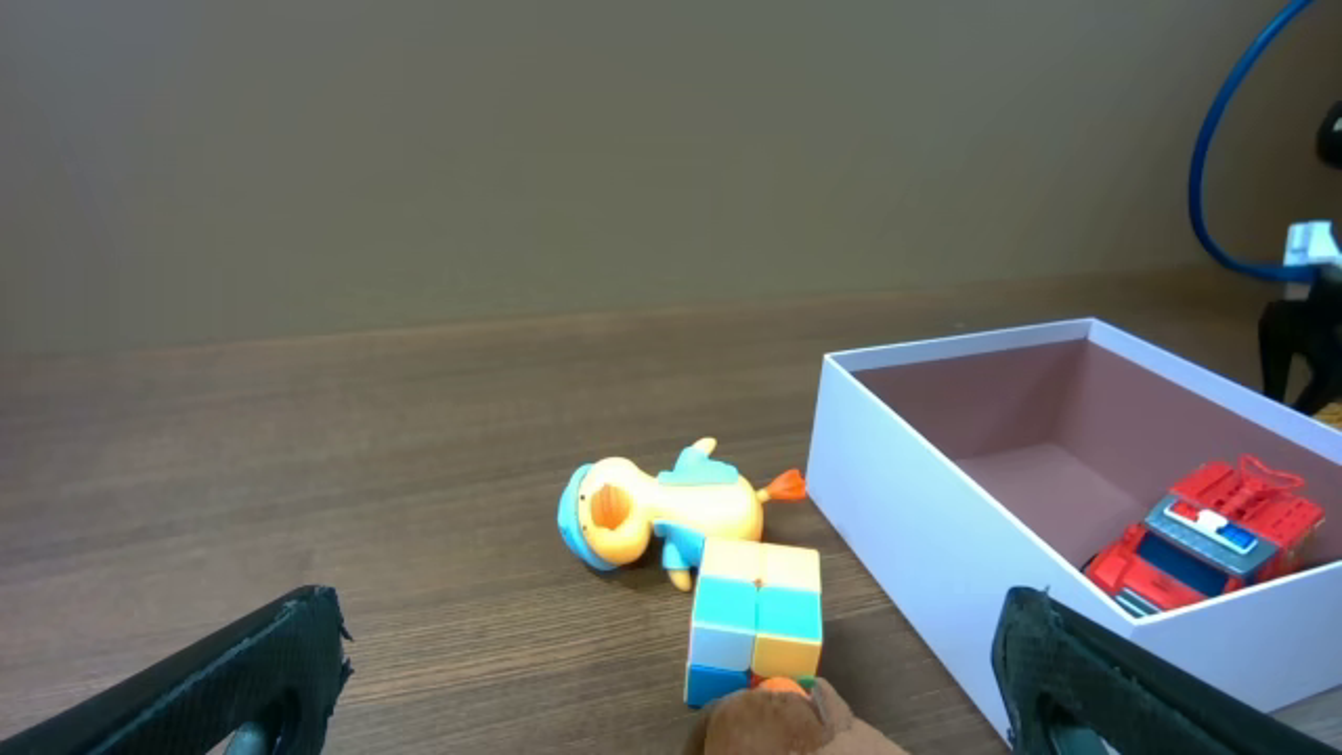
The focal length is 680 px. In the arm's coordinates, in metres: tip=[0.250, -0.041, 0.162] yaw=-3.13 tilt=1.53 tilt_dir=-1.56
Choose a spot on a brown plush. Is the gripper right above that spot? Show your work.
Brown plush: at (762, 722)
Spot straight below the gripper: below the picture
Error right in the picture: about 0.032 m
Error up in the picture: about 0.065 m
Picture right, in the arm's axes = (cos(yaw), sin(yaw)) = (cos(-3.13), sin(-3.13)) = (-1.000, -0.012)
Picture up, in the arm's axes = (-sin(yaw), cos(yaw)) = (0.012, -1.000)
Move = error right * picture right + error up * picture up = 0.032 * (-1.000, -0.012) + 0.065 * (0.012, -1.000) = (-0.031, -0.065) m
Target = tip + move = (0.250, -0.041) + (-0.031, -0.065) = (0.219, -0.106) m
Distance to move = sqrt((-0.031)^2 + (-0.065)^2) = 0.072 m
Lined up (within 0.02 m)? 0.072 >= 0.02, so no
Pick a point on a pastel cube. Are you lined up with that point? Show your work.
Pastel cube: at (724, 596)
Spot straight below the gripper: below the picture
Error right in the picture: about 0.024 m
Error up in the picture: about 0.126 m
Picture right, in the arm's axes = (cos(yaw), sin(yaw)) = (cos(-3.13), sin(-3.13)) = (-1.000, -0.012)
Picture up, in the arm's axes = (-sin(yaw), cos(yaw)) = (0.012, -1.000)
Move = error right * picture right + error up * picture up = 0.024 * (-1.000, -0.012) + 0.126 * (0.012, -1.000) = (-0.022, -0.126) m
Target = tip + move = (0.250, -0.041) + (-0.022, -0.126) = (0.228, -0.167) m
Distance to move = sqrt((-0.022)^2 + (-0.126)^2) = 0.128 m
Lined up (within 0.02 m)? 0.128 >= 0.02, so no
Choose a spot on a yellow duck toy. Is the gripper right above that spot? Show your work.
Yellow duck toy: at (686, 504)
Spot straight below the gripper: below the picture
Error right in the picture: about 0.011 m
Error up in the picture: about 0.191 m
Picture right, in the arm's axes = (cos(yaw), sin(yaw)) = (cos(-3.13), sin(-3.13)) = (-1.000, -0.012)
Picture up, in the arm's axes = (-sin(yaw), cos(yaw)) = (0.012, -1.000)
Move = error right * picture right + error up * picture up = 0.011 * (-1.000, -0.012) + 0.191 * (0.012, -1.000) = (-0.009, -0.191) m
Target = tip + move = (0.250, -0.041) + (-0.009, -0.191) = (0.241, -0.232) m
Distance to move = sqrt((-0.009)^2 + (-0.191)^2) = 0.191 m
Lined up (within 0.02 m)? 0.191 >= 0.02, so no
